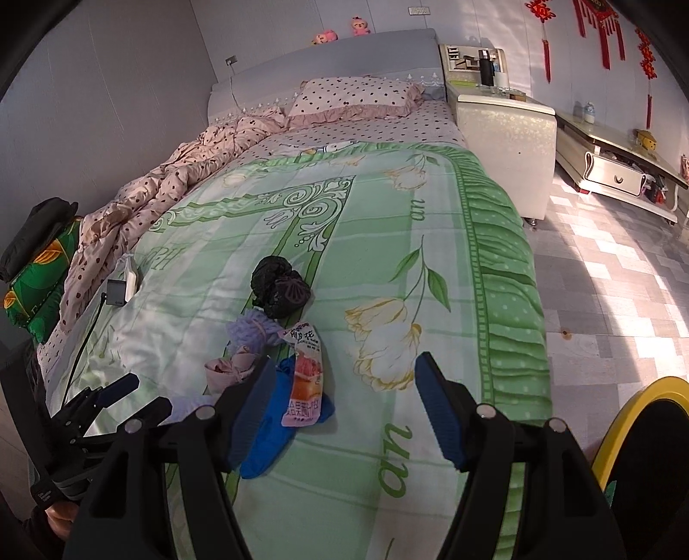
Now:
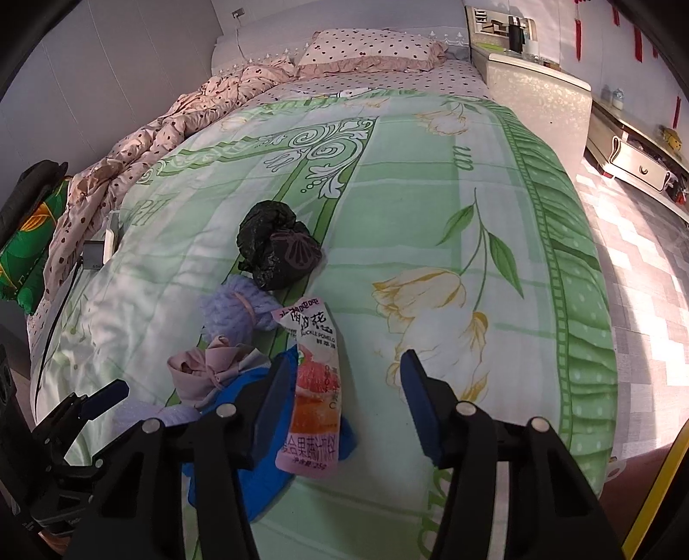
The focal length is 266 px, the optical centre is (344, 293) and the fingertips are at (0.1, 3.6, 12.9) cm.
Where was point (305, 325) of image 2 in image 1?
[300, 338]
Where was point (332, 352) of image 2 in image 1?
[317, 353]
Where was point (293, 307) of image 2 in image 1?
[292, 329]
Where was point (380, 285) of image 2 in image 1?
[350, 312]
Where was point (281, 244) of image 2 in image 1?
[282, 287]
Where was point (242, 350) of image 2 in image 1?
[257, 358]
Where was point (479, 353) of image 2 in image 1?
[415, 349]
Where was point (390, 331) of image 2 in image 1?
[356, 340]
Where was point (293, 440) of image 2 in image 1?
[293, 404]
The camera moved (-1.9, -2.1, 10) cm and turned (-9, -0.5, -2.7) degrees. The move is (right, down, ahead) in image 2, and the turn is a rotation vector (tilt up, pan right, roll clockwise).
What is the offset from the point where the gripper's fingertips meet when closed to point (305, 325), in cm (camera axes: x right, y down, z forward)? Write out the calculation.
In image 1: (300, 338)
Lens distortion: small
Without the rotation = (300, 338) rotated by (9, 0.5, 2.7) degrees = (302, 294)
Disparity in y = 294 - 325 = -31 px
Pixels from centre = 294 - 293 = 1 px
Depth = (focal length * move down - pixels from centre * move ahead) / disparity = (266 * (-2.1) - 1 * 10) / (-31) = (-558.6 - 10) / (-31) = -568.6 / (-31) = 18.3 cm
Right of the camera = (x - centre x) * depth / focal length = (305 - 344) * 18.3 / 266 = -2.7 cm
Down from the camera = (y - centre y) * depth / focal length = (325 - 293) * 18.3 / 266 = 2.2 cm
From the fingertips = (right, down, depth) - fingertips = (-2.7, 2.2, 18.3) - (0.1, 3.6, 12.9) = (-2.8, -1.4, 5.4) cm
Would the fingertips close on that exact spot? no
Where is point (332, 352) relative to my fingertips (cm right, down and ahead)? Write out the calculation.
In image 1: (317, 353)
Lens distortion: small
Without the rotation = (317, 353) rotated by (9, 0.5, 2.7) degrees = (318, 309)
Disparity in y = 309 - 352 = -43 px
Pixels from centre = 309 - 293 = 16 px
Depth = (focal length * move down - pixels from centre * move ahead) / disparity = (266 * (-2.1) - 16 * 10) / (-43) = (-558.6 - 160) / (-43) = -718.6 / (-43) = 16.7 cm
Right of the camera = (x - centre x) * depth / focal length = (332 - 344) * 16.7 / 266 = -0.8 cm
Down from the camera = (y - centre y) * depth / focal length = (352 - 293) * 16.7 / 266 = 3.7 cm
From the fingertips = (right, down, depth) - fingertips = (-0.8, 3.7, 16.7) - (0.1, 3.6, 12.9) = (-0.9, 0.1, 3.8) cm
Would the fingertips close on that exact spot? no
